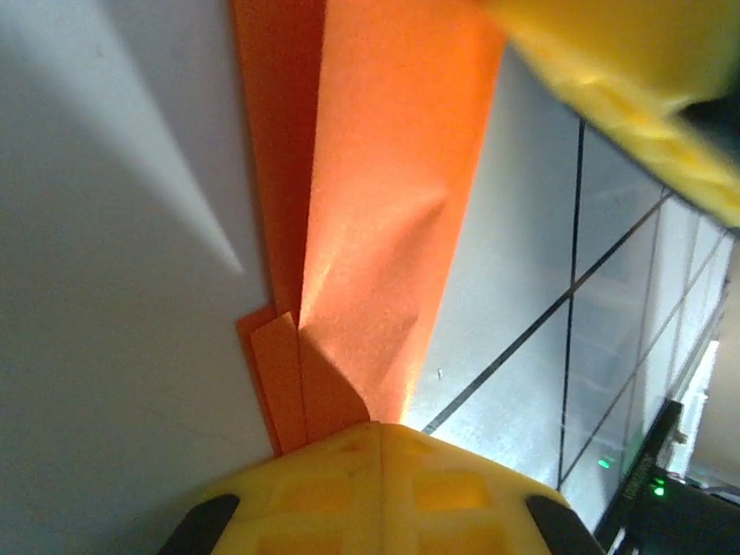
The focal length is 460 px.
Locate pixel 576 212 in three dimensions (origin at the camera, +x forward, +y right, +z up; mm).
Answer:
(147, 67, 22)

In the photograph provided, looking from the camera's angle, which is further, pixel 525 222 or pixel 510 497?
pixel 525 222

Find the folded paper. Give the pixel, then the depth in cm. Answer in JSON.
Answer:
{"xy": [382, 208], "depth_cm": 8.1}

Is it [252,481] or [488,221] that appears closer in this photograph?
[252,481]

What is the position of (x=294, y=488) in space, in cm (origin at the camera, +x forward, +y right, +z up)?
(7.0, -1.1, -3.2)

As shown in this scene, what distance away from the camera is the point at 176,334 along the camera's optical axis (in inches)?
2.36

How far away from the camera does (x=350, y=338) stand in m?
0.083

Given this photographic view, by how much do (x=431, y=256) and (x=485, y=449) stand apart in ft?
0.246

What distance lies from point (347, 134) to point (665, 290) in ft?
0.898

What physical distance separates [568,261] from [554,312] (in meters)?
0.018

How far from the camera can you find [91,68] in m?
0.047

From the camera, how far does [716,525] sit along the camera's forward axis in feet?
0.968

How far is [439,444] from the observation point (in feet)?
0.265

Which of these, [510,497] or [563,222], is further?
[563,222]

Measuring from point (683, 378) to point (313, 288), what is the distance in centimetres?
47.0

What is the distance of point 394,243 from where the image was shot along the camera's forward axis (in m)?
0.085

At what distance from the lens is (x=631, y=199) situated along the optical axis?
0.186 m

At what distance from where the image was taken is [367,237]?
8.0 cm
